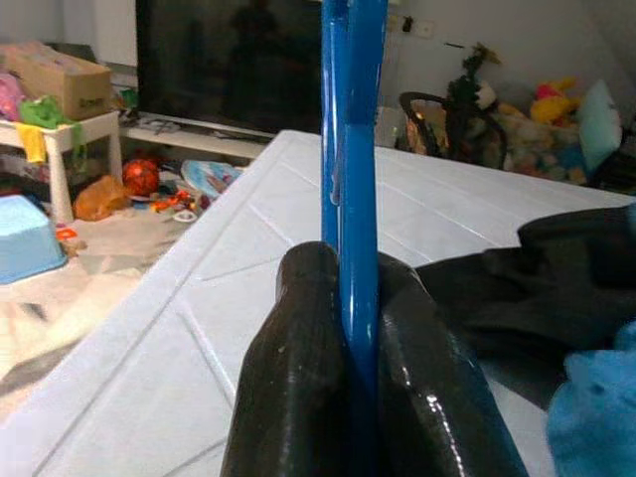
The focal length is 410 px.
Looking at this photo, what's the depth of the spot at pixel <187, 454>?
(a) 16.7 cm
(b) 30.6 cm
(a) 16.7 cm

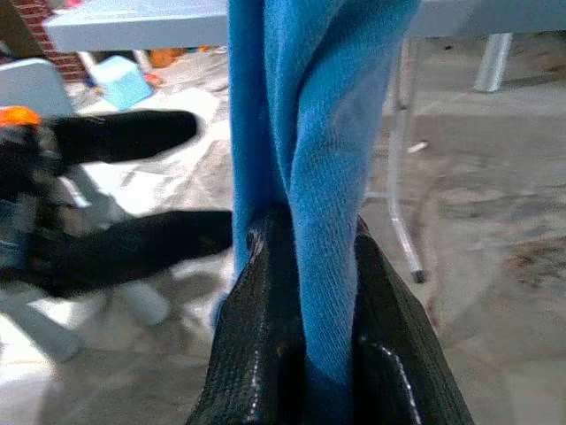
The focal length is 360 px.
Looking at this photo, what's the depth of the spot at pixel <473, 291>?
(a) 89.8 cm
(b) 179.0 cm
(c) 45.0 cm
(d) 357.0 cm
(a) 89.8 cm

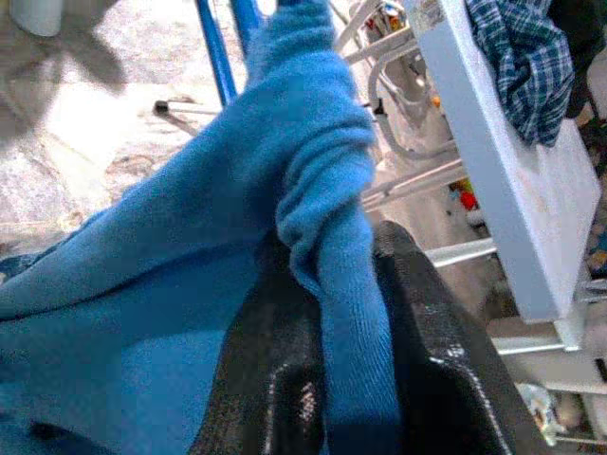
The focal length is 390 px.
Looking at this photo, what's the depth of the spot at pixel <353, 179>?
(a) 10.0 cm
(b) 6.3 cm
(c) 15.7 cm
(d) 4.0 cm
(b) 6.3 cm

